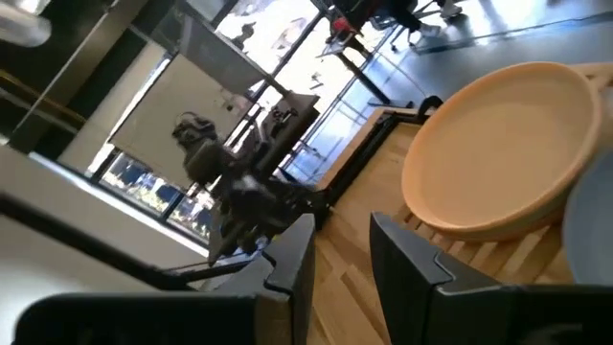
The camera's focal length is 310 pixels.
Q: Which vertical direction in the frame gets the blue plate at (588, 216) over to the pale pink round matte plate at (501, 149)?
A: up
Q: Does shifting the blue plate at (588, 216) leftward increase its distance from the gripper? Answer yes or no.
A: no
Q: The blue plate at (588, 216) is the goal; which way does the pale pink round matte plate at (501, 149) move relative to the camera: farther or closer?
A: closer
Q: The pale pink round matte plate at (501, 149) left or right of gripper?
A: right
